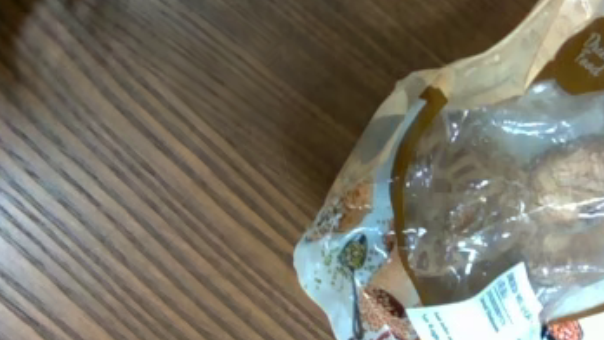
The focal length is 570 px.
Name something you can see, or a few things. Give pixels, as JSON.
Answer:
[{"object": "clear window", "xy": [575, 196]}]

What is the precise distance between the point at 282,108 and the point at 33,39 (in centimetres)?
8.1

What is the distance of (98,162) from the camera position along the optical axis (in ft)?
0.611

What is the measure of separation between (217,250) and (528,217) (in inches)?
3.93

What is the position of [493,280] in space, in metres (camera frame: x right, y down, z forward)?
(0.057, 0.033, 0.169)

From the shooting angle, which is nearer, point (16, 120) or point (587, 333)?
point (16, 120)

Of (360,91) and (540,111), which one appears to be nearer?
(540,111)

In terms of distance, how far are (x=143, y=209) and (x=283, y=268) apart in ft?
0.172

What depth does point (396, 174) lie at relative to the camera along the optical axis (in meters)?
0.157

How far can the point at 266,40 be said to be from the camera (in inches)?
7.17

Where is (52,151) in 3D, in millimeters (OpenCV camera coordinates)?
(-83, -6, 185)

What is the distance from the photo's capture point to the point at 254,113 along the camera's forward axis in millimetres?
186

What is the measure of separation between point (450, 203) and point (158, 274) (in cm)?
10.2

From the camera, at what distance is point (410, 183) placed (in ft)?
0.515

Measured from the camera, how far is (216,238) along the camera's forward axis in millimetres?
193

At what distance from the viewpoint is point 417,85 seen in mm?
158

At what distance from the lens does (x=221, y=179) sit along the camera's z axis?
7.45 inches
